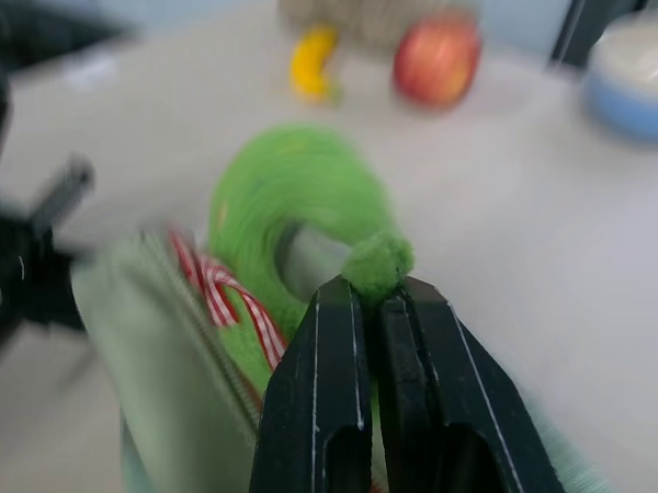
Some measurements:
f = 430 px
> What's the extra depth of point (x=189, y=275) beyond point (x=394, y=261)? A rough figure will do. Write numbers in words.
thirty-two millimetres
> Do you have the green plush keychain in sight?
yes
> camera to point (x=361, y=186) distance pls
A rough figure will do. Write numbers in words.
one hundred twenty-one millimetres
